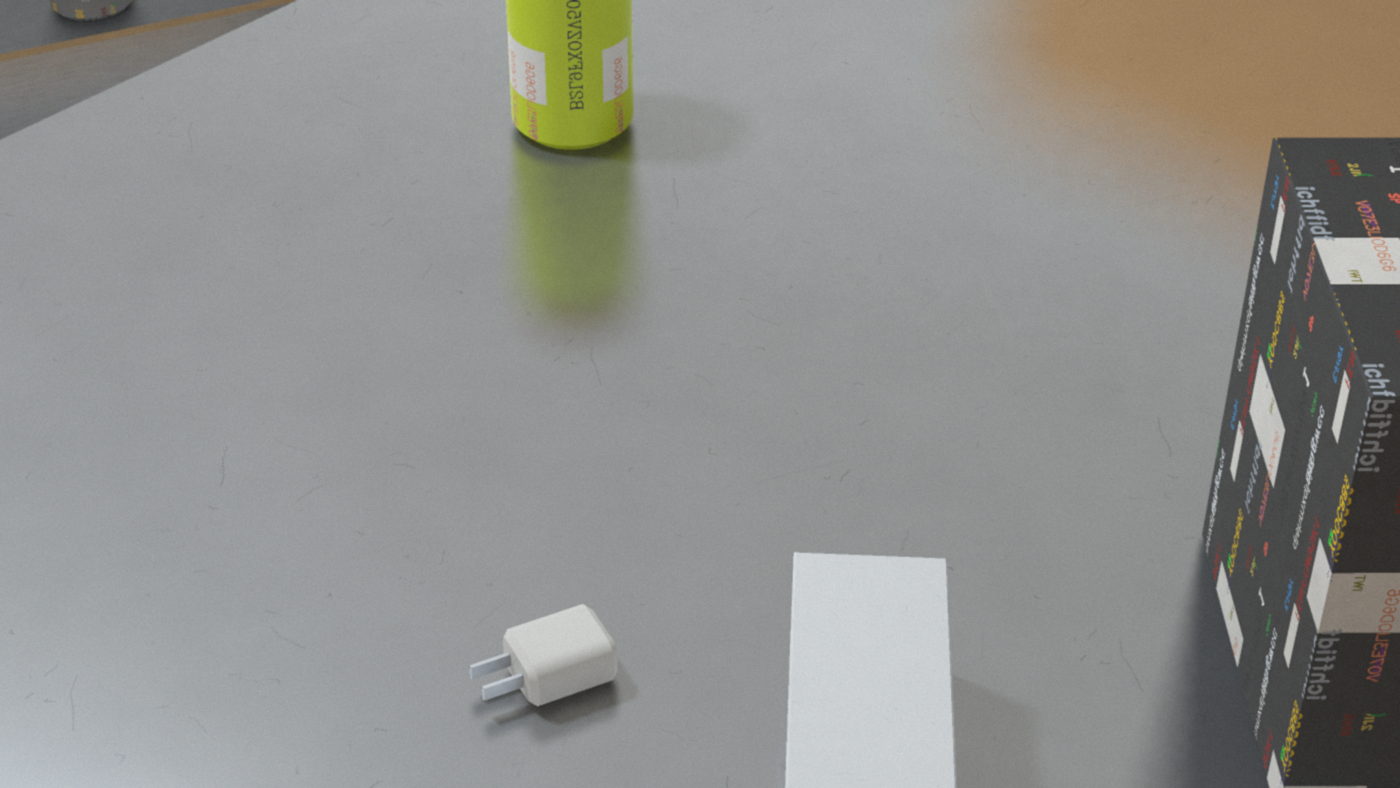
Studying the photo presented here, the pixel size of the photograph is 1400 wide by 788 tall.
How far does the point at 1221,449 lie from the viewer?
3.203 ft

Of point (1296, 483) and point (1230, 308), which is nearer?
point (1296, 483)

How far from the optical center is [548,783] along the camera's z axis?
900mm

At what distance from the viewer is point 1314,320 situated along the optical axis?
0.835 meters

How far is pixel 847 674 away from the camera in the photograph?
2.832 ft

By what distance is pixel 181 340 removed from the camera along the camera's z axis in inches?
43.98

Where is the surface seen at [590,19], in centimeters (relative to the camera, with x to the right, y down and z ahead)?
(-5.5, -18.7, 119.9)

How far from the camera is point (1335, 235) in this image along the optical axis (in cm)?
84.0

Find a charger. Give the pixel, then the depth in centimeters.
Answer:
(552, 657), 92.3 centimeters

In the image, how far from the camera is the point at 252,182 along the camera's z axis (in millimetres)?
1223

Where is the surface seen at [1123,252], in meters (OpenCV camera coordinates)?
(0.208, -0.069, 1.178)

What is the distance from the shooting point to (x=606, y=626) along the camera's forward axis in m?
0.967

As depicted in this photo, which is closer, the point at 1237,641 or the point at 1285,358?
the point at 1285,358

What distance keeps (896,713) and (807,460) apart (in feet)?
0.723

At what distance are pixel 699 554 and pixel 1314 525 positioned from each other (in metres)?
0.272

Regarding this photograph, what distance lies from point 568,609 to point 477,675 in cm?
4.4

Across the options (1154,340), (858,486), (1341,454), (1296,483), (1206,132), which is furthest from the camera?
(1206,132)

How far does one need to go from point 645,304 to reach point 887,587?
0.285 metres
